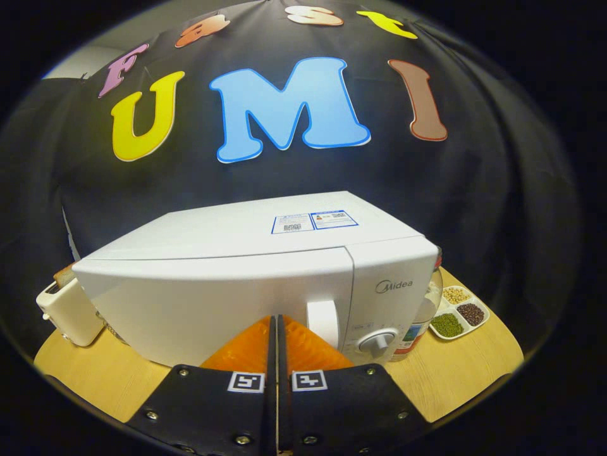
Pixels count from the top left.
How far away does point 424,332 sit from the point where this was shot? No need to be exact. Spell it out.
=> two hundred seven millimetres
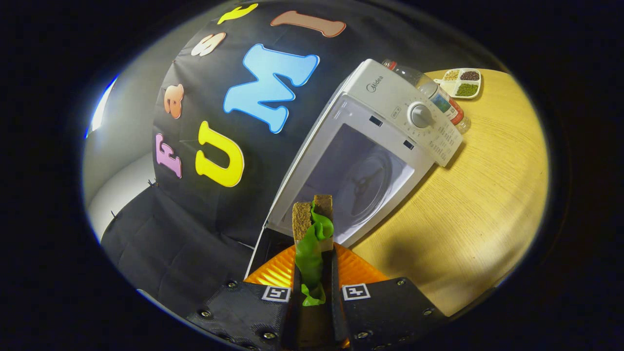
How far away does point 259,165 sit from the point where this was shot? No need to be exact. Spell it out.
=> six hundred thirty-five millimetres
